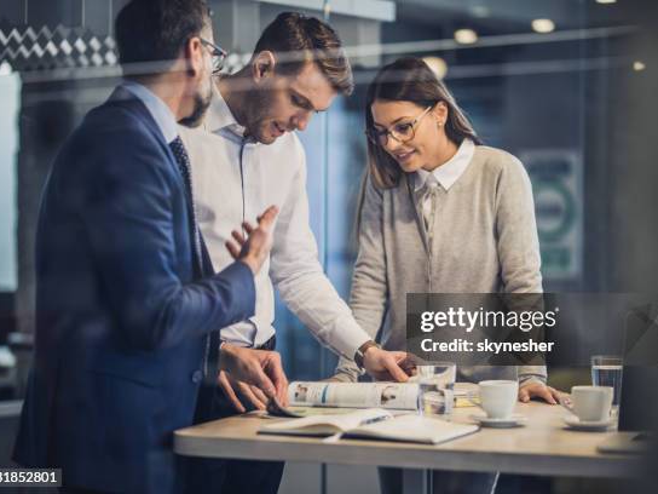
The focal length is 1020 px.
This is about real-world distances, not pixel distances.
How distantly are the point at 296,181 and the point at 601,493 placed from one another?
1179 mm

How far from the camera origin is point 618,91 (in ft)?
8.30

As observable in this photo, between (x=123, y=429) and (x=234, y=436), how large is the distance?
1.44 feet

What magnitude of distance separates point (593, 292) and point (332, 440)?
910 mm

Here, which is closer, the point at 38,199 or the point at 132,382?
the point at 132,382

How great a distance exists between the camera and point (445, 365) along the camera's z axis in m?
2.26

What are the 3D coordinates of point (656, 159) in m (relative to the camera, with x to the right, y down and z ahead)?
(0.79, -0.21, 2.46)

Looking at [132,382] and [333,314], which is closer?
[132,382]

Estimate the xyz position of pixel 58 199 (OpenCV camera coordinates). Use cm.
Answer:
(-66, -12, 249)

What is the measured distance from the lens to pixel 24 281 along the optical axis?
2.99m

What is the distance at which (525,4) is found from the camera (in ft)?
8.86

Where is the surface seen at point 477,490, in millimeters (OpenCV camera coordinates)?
(383, 629, 2627)

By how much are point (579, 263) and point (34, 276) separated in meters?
1.52

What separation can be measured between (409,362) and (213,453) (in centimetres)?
80

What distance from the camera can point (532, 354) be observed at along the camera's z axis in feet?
8.80

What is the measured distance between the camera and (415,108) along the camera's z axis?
276 centimetres

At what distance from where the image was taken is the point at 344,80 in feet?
9.29

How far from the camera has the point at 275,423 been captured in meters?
2.22

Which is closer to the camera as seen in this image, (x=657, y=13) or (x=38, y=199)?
(x=657, y=13)

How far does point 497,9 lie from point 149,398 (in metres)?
1.37

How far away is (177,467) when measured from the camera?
248cm
